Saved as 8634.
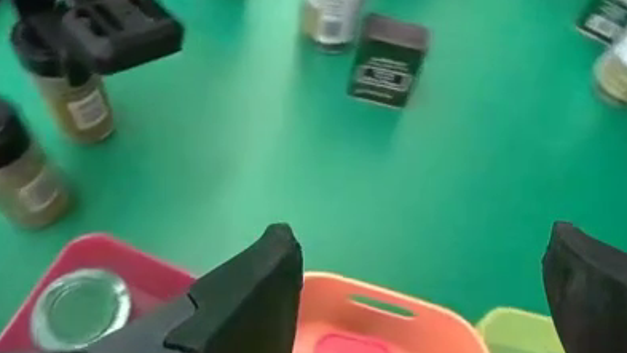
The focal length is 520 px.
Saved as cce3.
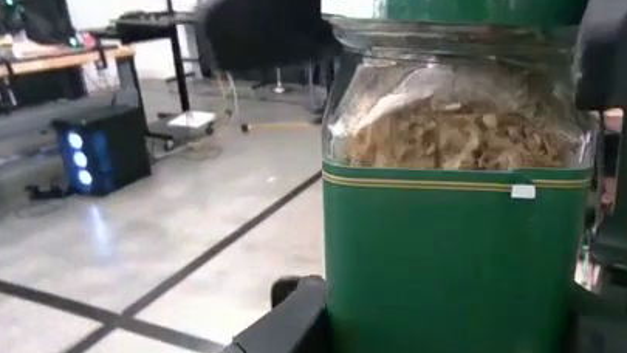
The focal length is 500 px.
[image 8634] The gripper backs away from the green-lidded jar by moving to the right.
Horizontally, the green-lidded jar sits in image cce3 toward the right.
